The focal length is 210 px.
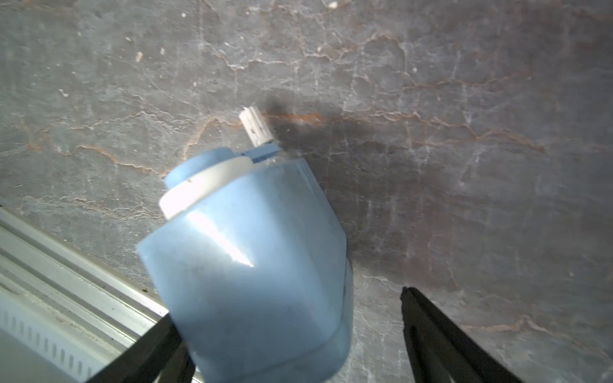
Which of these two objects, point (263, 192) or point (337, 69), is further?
point (337, 69)

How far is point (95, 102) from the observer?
0.159m

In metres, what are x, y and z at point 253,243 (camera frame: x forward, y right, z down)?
(0.062, -0.014, 0.016)

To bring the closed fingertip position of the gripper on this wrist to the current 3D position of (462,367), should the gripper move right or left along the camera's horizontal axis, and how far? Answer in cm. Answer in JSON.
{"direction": "right", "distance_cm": 4.4}

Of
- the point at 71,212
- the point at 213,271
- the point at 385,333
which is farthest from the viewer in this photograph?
the point at 71,212

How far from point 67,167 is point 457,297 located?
0.297 metres

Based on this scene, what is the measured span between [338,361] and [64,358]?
0.299 meters

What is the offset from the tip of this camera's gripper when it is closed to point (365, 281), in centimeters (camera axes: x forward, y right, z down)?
(4.2, 4.0, 0.7)

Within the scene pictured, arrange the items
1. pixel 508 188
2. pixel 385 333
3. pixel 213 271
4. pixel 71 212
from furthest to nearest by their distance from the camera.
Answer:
pixel 71 212 → pixel 385 333 → pixel 508 188 → pixel 213 271

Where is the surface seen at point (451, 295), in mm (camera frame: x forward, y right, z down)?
(127, 89, 61)

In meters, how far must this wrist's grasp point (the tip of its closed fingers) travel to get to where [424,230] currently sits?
0.081

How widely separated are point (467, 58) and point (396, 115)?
0.041 metres

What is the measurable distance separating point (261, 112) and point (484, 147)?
0.410ft

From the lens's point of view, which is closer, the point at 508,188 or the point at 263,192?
the point at 263,192

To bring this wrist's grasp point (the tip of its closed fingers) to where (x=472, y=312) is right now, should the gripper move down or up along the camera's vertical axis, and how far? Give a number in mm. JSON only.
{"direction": "down", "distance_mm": 19}

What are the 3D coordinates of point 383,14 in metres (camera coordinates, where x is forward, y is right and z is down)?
(0.112, 0.043, -0.083)

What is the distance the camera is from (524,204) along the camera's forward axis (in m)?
0.112

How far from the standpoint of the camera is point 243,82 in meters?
0.133

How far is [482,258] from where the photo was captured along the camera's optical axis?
12.1 cm

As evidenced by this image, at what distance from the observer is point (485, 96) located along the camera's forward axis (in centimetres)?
10.8

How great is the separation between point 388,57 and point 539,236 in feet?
0.391

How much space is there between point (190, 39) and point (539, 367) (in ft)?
0.912

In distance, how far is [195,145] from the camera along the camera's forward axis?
0.482 ft

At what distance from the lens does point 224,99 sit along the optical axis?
0.452 ft

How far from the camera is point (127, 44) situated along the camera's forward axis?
5.74 inches

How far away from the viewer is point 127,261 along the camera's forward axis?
6.97 inches

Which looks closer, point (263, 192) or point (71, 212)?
point (263, 192)
